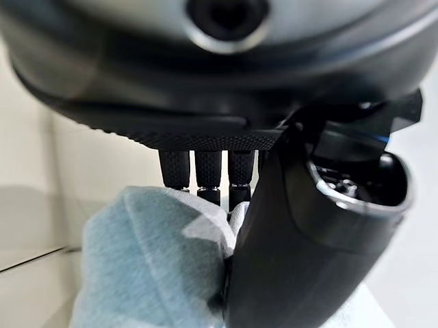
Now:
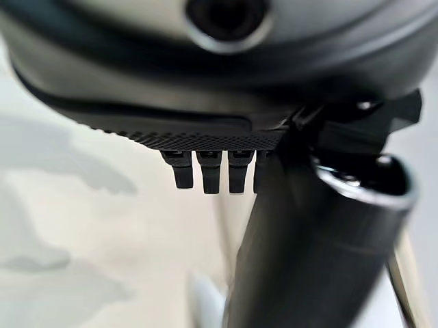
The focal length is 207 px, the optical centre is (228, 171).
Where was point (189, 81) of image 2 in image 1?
on the gripper
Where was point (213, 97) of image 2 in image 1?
on the gripper
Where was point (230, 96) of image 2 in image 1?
on the gripper
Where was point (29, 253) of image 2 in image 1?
out of view
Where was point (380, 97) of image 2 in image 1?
on the gripper
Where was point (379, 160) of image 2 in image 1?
on the gripper
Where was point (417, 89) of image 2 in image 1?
on the gripper
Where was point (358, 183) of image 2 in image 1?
on the gripper
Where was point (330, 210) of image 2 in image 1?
on the gripper
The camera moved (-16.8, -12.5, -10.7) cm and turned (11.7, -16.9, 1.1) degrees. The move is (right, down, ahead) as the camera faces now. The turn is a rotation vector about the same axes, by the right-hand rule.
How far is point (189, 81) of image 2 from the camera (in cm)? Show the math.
In image 1: it moves with the camera, so can't triangulate
Estimated depth ≈ 4.9 cm
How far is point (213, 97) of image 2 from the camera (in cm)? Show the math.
In image 1: it moves with the camera, so can't triangulate
Estimated depth ≈ 5.2 cm
